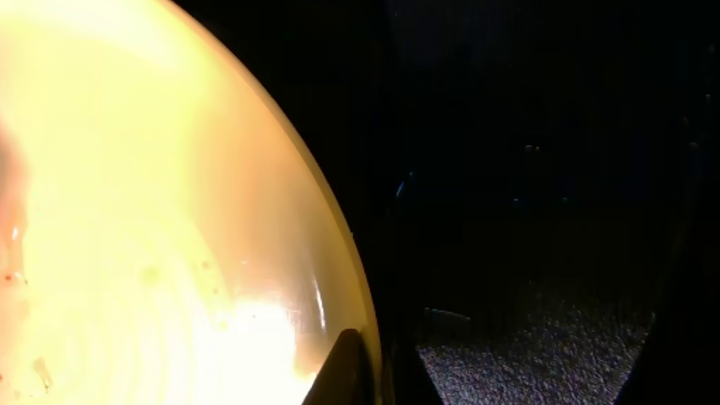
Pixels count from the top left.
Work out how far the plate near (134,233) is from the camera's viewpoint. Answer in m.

approximately 0.105m

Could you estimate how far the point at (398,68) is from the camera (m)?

approximately 0.095m

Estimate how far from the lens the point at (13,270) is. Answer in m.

approximately 0.111m

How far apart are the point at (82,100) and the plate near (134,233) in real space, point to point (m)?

approximately 0.031m

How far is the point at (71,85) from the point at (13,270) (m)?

approximately 0.048m

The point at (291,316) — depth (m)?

approximately 0.100m

